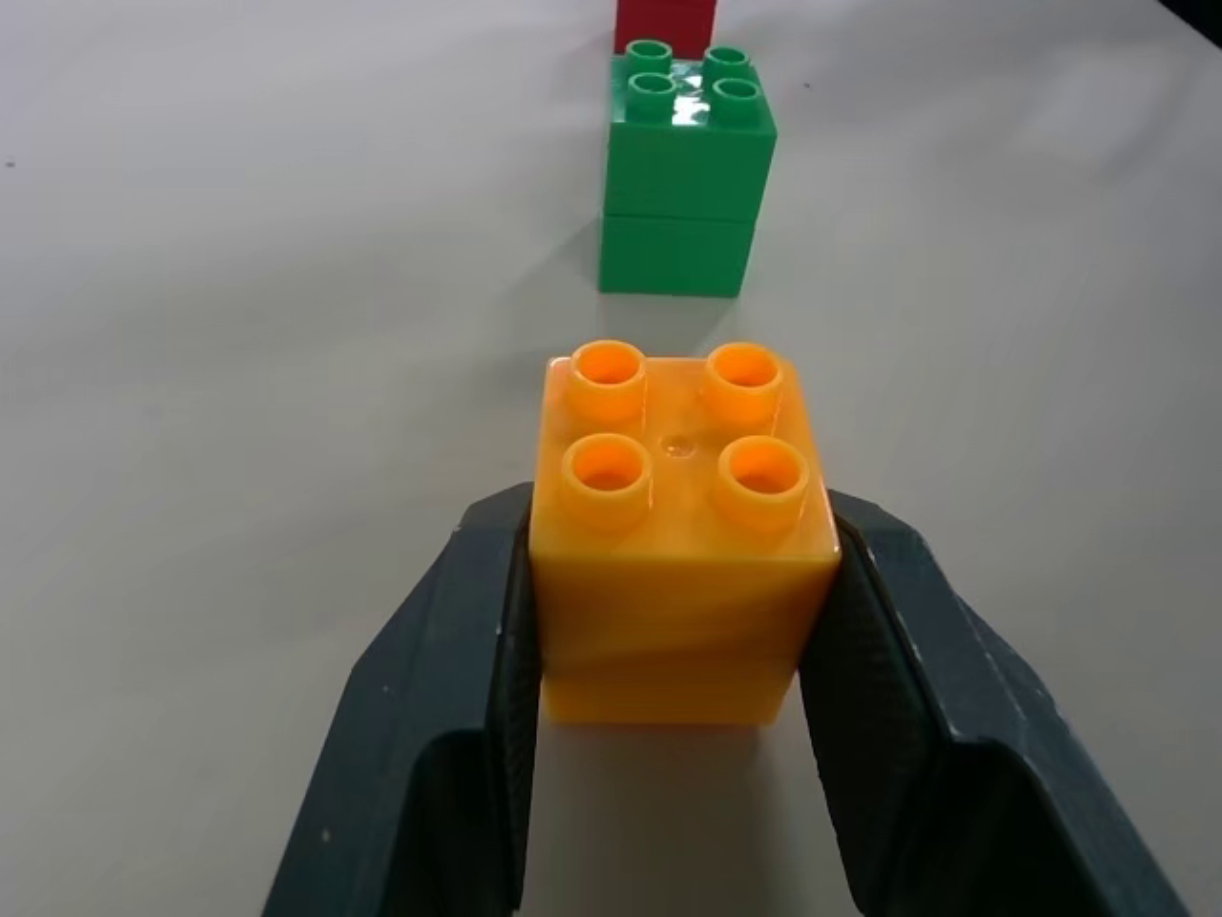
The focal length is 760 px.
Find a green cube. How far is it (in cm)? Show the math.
Position in the image: (688, 170)
Edges: (611, 126), (775, 136)
Size in pixels = √((775 - 611)² + (136 - 126)²) = 164 px
Real size ≈ 3.1 cm
Depth = focal length × real size / size in pixels = 760 × 3.1 / 164 = 14.4 cm
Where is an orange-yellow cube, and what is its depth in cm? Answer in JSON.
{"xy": [682, 537], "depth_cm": 7.5}
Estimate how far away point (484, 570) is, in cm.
7.2
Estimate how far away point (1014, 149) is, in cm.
20.8
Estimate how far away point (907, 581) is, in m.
0.070
